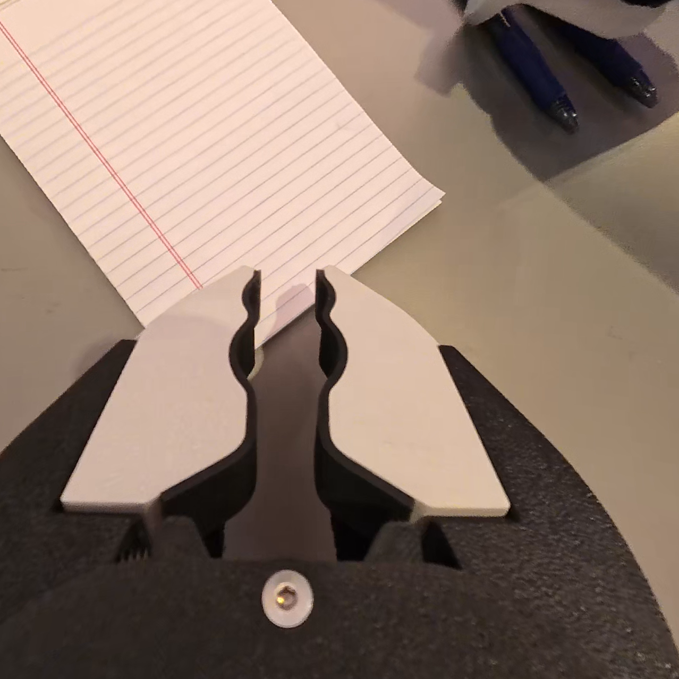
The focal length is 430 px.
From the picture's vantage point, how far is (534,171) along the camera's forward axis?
0.637 ft

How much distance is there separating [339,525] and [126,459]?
115 mm

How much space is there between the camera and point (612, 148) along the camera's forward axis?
0.663 ft

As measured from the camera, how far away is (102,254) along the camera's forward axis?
0.157 metres

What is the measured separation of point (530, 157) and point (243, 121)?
12.8 centimetres

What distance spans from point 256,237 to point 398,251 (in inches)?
2.33

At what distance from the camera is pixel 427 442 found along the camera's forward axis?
0.077 metres

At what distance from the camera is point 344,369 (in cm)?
9.0

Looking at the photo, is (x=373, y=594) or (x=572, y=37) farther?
(x=572, y=37)

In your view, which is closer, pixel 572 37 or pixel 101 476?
pixel 101 476

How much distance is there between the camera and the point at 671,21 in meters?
0.213

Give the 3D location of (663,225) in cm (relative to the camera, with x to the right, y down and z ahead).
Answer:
(14.1, -5.2, 20.3)

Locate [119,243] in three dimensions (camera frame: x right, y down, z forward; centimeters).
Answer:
(-8.9, -3.9, 15.9)

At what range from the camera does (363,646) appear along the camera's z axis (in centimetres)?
5.0

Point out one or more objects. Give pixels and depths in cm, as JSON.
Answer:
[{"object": "white lined notepad", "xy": [168, 97], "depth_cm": 16.6}]

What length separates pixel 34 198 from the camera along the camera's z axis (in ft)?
0.507

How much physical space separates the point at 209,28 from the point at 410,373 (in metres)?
0.180
